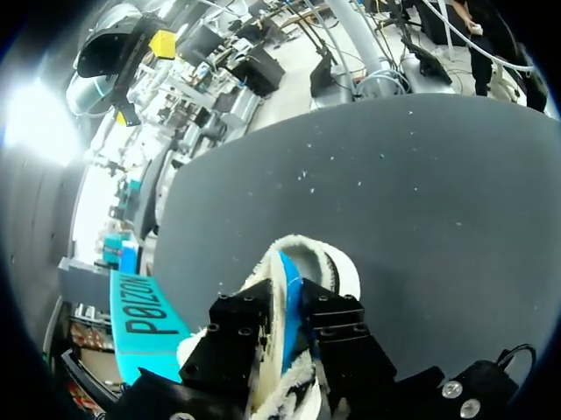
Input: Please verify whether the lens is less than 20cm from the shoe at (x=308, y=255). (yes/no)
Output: Yes.
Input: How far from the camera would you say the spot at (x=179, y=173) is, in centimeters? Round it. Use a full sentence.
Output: The spot at (x=179, y=173) lies at roughly 53cm from the camera.
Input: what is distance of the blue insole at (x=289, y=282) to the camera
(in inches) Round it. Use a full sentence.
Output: The z-distance from the camera to the blue insole at (x=289, y=282) is 4in.
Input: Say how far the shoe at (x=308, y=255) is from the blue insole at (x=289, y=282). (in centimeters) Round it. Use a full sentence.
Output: The estimated distance from the blue insole at (x=289, y=282) to the shoe at (x=308, y=255) is 2cm.
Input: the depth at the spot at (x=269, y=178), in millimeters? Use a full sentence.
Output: In camera coordinates, the spot at (x=269, y=178) has a depth of 232mm.
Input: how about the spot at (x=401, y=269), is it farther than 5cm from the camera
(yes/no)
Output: Yes.
